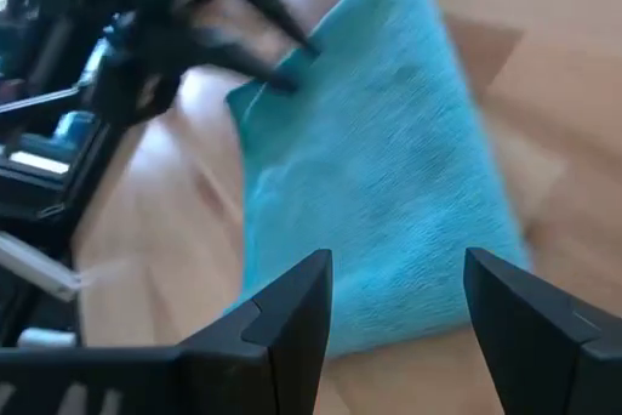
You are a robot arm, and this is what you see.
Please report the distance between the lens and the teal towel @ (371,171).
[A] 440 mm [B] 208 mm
B
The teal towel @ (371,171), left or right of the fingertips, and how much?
6 mm left.
